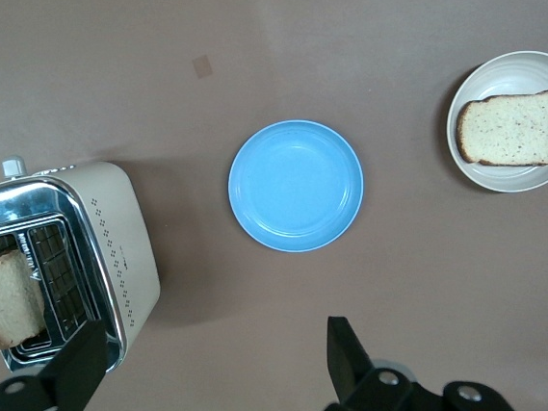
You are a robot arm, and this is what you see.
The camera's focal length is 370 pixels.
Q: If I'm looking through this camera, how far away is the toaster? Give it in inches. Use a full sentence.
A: In camera coordinates, the toaster has a depth of 16.0 inches.
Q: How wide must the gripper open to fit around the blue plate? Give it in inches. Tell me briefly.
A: The blue plate is roughly 7.8 inches across.
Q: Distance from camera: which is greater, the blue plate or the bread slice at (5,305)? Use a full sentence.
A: Comparing how far the blue plate and the bread slice at (5,305) are from the camera, the farther is the blue plate.
